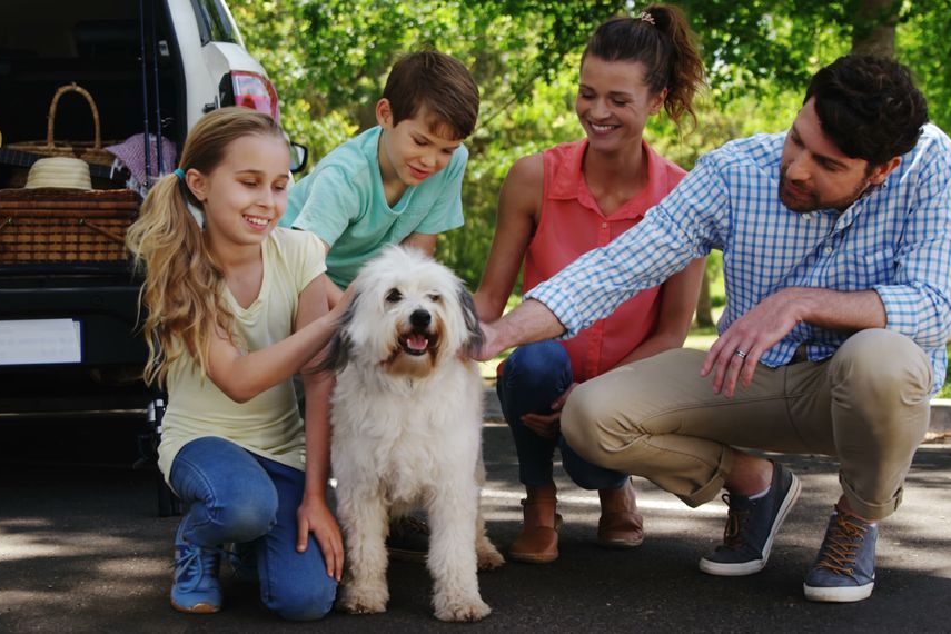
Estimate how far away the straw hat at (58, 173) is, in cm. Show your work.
Edges: (27, 173), (90, 174)
True size: about 25.6 cm
Size in the image = sqrt((90 - 27)^2 + (174 - 173)^2) = 63 px
Focal length: about 1200 px
Distance = focal length * true size / size in the image = 1200 * 25.6 / 63 = 487.6 cm
